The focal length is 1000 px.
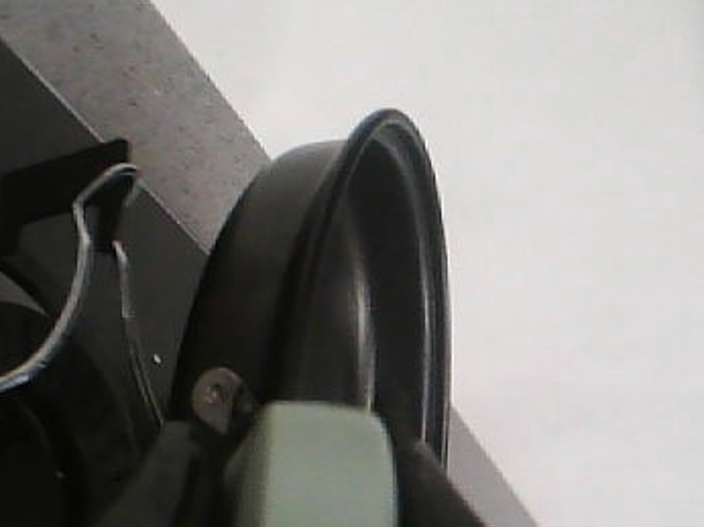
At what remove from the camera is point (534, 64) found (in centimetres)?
48.7

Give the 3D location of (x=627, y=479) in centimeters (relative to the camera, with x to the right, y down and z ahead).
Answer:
(24.2, 19.0, 89.3)

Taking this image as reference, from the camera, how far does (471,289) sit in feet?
2.15

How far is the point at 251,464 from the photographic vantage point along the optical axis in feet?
0.35

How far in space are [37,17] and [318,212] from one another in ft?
0.84

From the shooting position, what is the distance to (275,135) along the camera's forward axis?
0.54 meters

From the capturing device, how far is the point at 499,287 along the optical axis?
2.140ft

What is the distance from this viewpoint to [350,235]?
0.928ft

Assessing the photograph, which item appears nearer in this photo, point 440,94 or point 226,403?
point 226,403

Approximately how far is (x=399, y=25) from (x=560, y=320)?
0.945 feet

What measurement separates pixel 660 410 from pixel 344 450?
726 mm

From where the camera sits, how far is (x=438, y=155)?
54.6 centimetres

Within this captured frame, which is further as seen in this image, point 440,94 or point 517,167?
point 517,167

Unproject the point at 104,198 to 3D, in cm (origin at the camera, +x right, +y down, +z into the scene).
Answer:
(-7.1, -1.9, 28.4)

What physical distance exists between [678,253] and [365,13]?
0.27m

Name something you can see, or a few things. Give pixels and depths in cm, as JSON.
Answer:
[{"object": "pan", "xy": [340, 283], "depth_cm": 28.1}]

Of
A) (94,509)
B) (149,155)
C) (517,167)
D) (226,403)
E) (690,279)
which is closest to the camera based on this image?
(226,403)

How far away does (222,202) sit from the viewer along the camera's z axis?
1.693ft
